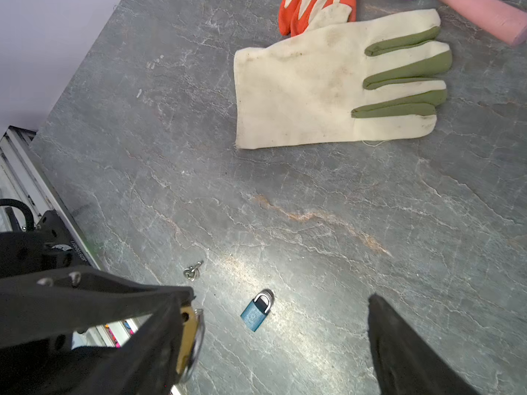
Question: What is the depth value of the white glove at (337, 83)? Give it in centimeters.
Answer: The camera is 30.9 centimeters from the white glove at (337, 83).

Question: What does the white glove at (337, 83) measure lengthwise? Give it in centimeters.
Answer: It measures roughly 25.5 centimeters.

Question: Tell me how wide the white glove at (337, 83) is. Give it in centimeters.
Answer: Close to 15.7 centimeters.

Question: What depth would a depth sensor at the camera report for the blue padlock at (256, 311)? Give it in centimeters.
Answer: Depth: 29.9 centimeters.

